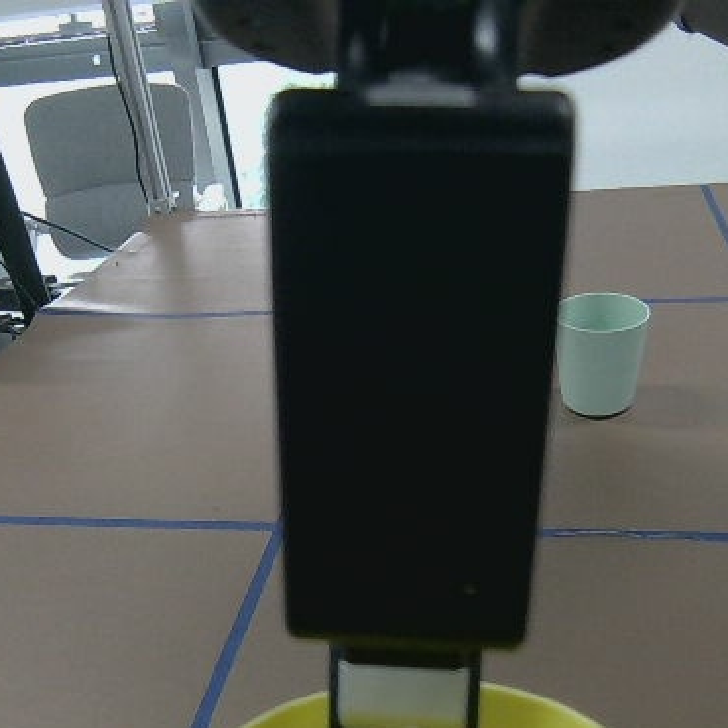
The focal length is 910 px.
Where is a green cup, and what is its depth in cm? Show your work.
Pixel: (601, 339)
Edge pixels: (604, 294), (604, 418)
Size in pixels = 418 - 294 = 124 px
Real size ≈ 10.4 cm
Distance = focal length × real size / size in pixels = 910 × 10.4 / 124 = 76.3 cm
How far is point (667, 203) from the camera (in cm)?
119.9
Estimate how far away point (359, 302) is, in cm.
8.7
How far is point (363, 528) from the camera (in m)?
0.098
